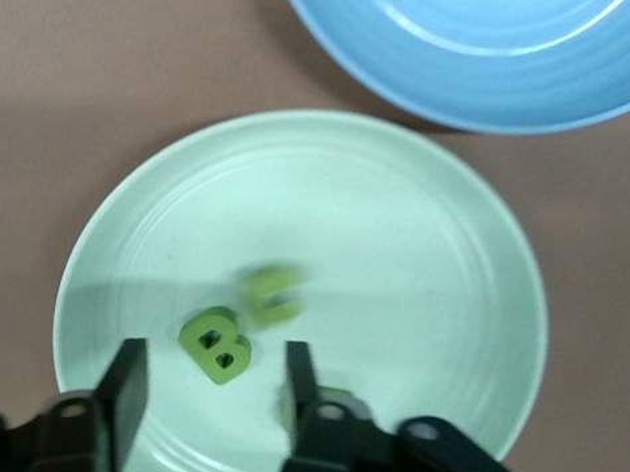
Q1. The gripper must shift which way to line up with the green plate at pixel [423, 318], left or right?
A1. right

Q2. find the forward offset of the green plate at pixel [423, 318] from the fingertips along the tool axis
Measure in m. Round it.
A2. 0.06

